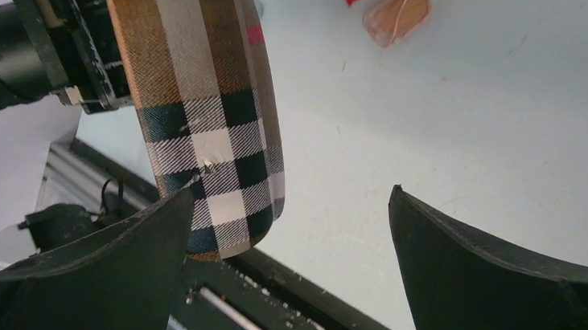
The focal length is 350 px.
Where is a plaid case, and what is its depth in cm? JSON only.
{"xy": [189, 35], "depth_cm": 15.5}
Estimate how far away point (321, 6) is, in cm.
39.4
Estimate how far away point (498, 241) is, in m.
0.094
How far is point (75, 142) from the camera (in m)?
0.644
